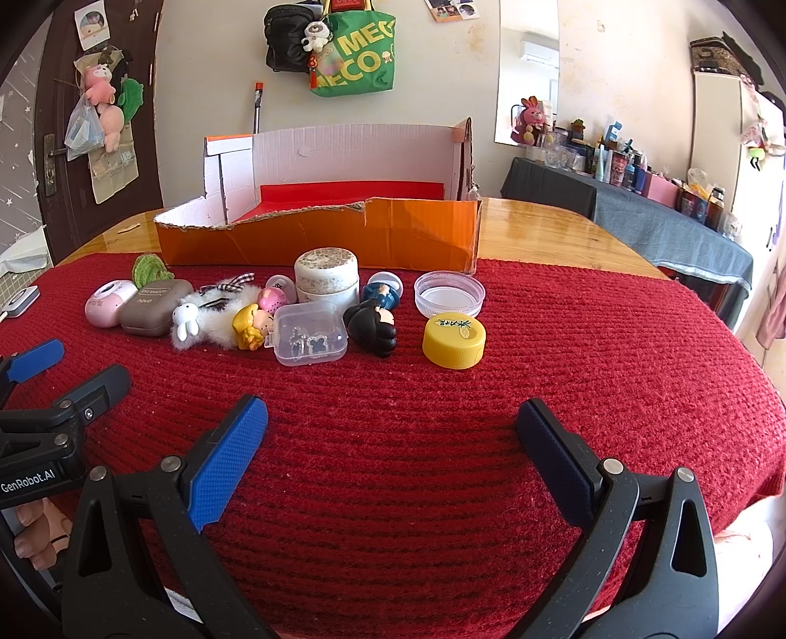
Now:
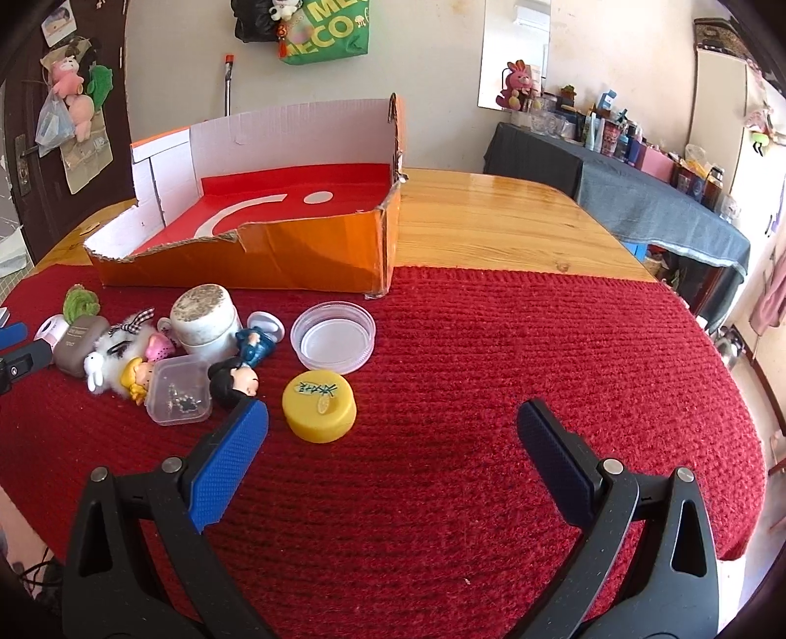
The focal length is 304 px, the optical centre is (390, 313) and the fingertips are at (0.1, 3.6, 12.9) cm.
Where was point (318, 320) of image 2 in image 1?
[429, 286]
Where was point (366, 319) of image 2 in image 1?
[472, 283]
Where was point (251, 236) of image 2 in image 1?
[375, 210]
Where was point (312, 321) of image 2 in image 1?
[425, 285]
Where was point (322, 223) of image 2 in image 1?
[436, 206]
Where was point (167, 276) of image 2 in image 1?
[259, 251]
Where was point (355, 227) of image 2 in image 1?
[460, 212]
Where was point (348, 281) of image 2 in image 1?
[444, 261]
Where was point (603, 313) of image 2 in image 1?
[635, 295]
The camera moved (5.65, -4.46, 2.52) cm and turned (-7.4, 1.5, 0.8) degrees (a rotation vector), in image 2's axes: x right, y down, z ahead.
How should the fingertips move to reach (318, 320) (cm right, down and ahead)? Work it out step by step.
Same point in image 1: (429, 286)
Lens distortion: small
With the camera's turn undone = (429, 286) rotated by (7.4, -1.5, -0.8) degrees = (421, 245)
Shift in x = 421 − 318 = 103 px
Pixels from centre = 421 − 390 = 31 px
Depth = (focal length × move right − pixels from centre × move ahead) / shift = (304 × 5.65 − 31 × 2.52) / 103 = (1717.6 − 78.12) / 103 = 1639.48 / 103 = 15.9 cm
Right of the camera = (x − centre x) × depth / focal length = (318 − 390) × 15.9 / 304 = -3.8 cm
Down from the camera = (y − centre y) × depth / focal length = (320 − 313) × 15.9 / 304 = 0.4 cm
From the fingertips = (right, down, depth) − fingertips = (-3.8, 0.4, 15.9) − (0.1, 3.6, 12.9) = (-3.9, -3.2, 3.0) cm
Would the fingertips close on that exact spot? no
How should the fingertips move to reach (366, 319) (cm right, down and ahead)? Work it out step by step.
Same point in image 1: (472, 283)
Lens distortion: small
With the camera's turn undone = (472, 283) rotated by (7.4, -1.5, -0.8) degrees = (464, 242)
Shift in x = 464 − 366 = 98 px
Pixels from centre = 464 − 390 = 74 px
Depth = (focal length × move right − pixels from centre × move ahead) / shift = (304 × 5.65 − 74 × 2.52) / 98 = (1717.6 − 186.48) / 98 = 1531.12 / 98 = 15.6 cm
Right of the camera = (x − centre x) × depth / focal length = (366 − 390) × 15.6 / 304 = -1.2 cm
Down from the camera = (y − centre y) × depth / focal length = (319 − 313) × 15.6 / 304 = 0.3 cm
From the fingertips = (right, down, depth) − fingertips = (-1.2, 0.3, 15.6) − (0.1, 3.6, 12.9) = (-1.3, -3.3, 2.7) cm
Would the fingertips close on that exact spot? no
